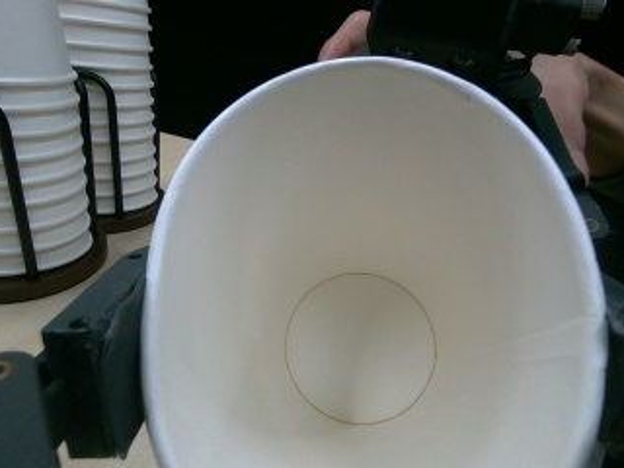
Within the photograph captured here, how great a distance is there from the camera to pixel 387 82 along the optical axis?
0.298 feet

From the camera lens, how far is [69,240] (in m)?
0.282

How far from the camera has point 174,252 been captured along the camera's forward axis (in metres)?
0.081

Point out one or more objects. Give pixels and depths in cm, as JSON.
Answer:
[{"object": "cup", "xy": [363, 242], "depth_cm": 12.8}]

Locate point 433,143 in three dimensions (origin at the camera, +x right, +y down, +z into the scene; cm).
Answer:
(2.7, -2.0, 9.5)

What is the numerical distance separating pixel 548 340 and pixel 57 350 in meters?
0.084

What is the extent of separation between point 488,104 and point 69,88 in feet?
0.860

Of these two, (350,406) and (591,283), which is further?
(350,406)

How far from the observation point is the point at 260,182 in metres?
0.098

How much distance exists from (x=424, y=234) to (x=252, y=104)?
0.188ft

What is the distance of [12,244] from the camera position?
256 millimetres

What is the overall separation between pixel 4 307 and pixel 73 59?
0.173 m

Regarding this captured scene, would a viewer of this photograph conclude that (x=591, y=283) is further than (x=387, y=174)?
No

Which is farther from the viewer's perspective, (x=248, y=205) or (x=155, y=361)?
(x=248, y=205)

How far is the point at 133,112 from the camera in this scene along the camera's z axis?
0.336 metres

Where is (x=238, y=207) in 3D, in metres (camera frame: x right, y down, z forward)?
(-0.017, -0.006, 0.096)

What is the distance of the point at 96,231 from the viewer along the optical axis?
0.317 metres

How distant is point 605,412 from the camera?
0.068 metres
